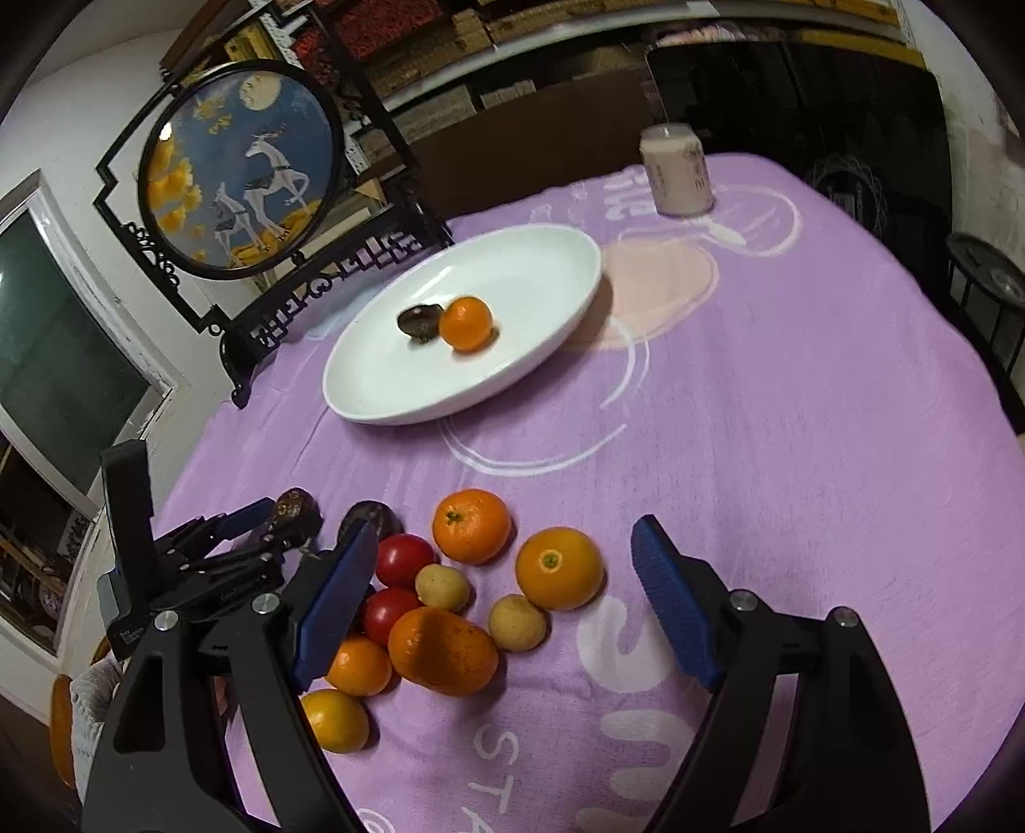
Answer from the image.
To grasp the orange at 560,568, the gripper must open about 34 mm.
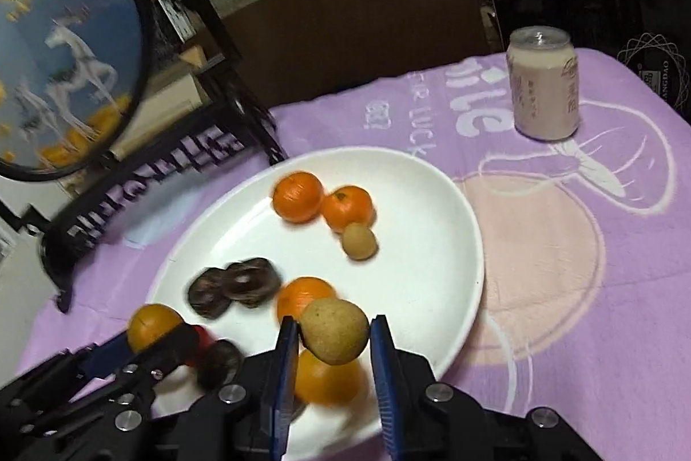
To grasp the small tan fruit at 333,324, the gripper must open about 24 mm.
